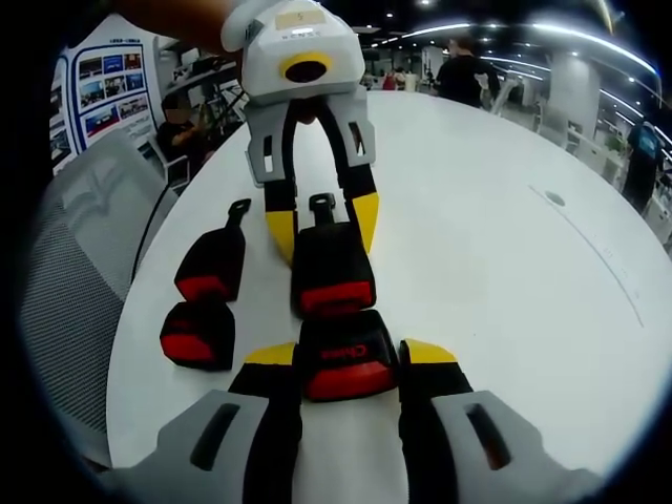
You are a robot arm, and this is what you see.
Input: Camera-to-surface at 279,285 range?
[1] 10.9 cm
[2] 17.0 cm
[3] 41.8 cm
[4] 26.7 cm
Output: 2
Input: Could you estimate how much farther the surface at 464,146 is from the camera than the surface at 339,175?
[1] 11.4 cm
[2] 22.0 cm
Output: 2
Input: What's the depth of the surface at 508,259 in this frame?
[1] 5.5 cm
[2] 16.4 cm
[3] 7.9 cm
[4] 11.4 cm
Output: 2
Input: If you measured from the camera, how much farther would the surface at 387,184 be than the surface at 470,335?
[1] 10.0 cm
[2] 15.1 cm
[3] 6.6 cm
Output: 2
